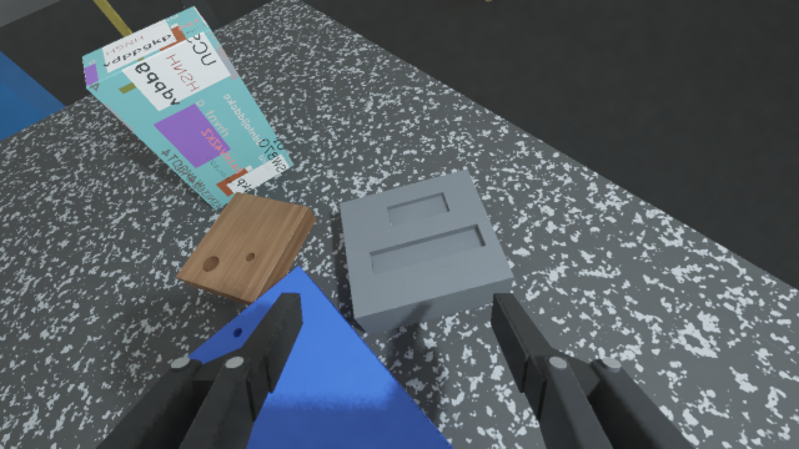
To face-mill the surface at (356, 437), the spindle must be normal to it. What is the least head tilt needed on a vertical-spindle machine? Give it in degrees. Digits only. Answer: 0
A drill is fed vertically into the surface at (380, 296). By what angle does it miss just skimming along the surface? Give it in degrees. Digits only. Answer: 90
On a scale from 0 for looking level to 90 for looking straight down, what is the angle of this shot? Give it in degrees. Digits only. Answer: 56
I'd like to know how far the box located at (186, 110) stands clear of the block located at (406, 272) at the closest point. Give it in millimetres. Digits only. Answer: 111
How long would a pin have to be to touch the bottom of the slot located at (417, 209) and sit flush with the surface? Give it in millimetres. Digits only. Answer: 4
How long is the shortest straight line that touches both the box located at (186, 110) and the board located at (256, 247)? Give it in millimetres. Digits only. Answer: 14
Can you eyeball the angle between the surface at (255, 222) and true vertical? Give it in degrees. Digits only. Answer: 90
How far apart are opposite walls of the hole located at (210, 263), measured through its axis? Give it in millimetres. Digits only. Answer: 14
